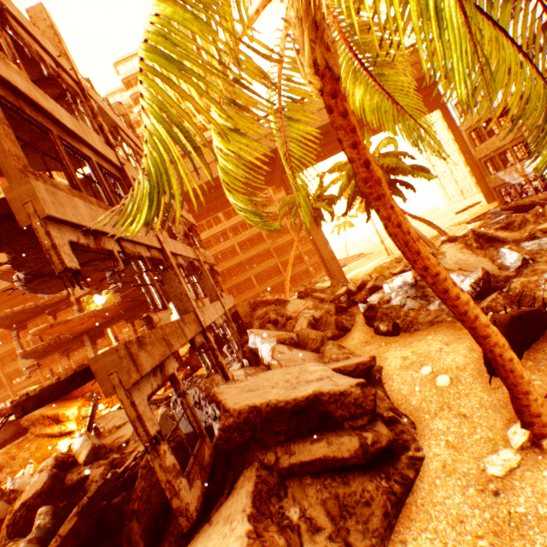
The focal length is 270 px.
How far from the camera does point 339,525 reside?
4078 mm

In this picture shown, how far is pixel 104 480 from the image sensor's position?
539 cm

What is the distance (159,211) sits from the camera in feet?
5.31

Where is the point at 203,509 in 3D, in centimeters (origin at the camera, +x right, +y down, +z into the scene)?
(-135, 457, 529)

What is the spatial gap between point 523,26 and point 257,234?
43.0 metres

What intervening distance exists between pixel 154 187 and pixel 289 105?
2.99m

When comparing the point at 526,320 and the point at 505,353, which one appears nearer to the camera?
the point at 505,353

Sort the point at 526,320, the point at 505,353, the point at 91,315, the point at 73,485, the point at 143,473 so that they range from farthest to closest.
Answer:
the point at 91,315, the point at 73,485, the point at 526,320, the point at 143,473, the point at 505,353

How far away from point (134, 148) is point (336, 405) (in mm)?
13618

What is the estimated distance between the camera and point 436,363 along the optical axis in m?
6.94

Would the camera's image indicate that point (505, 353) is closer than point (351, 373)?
Yes

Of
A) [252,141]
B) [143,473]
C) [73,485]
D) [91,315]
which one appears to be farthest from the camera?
[91,315]

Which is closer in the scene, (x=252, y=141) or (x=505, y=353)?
(x=252, y=141)

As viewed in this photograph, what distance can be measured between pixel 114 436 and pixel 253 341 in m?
6.48

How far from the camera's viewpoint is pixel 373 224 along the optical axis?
36312 millimetres

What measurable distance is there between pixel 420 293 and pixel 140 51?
11.4 m

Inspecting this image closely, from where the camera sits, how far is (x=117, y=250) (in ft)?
20.4

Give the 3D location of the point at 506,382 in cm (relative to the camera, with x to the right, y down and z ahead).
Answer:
(354, 166, 416)

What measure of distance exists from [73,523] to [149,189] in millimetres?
5639

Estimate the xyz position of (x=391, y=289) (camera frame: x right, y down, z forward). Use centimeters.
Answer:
(505, 67, 1167)

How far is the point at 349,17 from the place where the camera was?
9.80 feet

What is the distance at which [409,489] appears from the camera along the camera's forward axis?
15.0ft

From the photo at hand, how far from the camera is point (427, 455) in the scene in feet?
16.0
